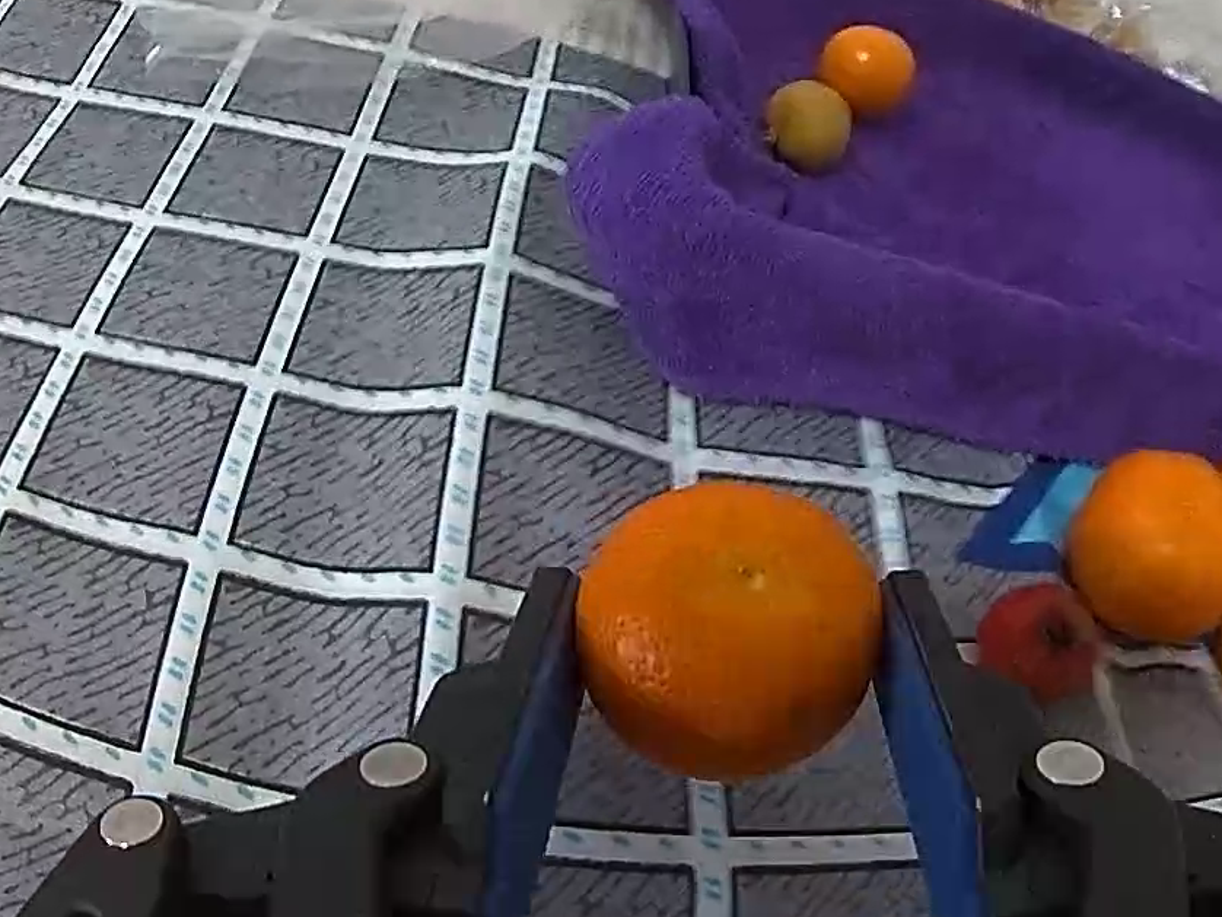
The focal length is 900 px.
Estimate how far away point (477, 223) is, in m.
0.194
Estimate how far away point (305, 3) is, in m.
0.225
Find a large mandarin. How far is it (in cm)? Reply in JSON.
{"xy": [729, 631], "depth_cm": 9.9}
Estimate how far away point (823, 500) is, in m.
0.178
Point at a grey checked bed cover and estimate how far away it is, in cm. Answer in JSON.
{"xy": [88, 303], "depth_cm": 14.9}
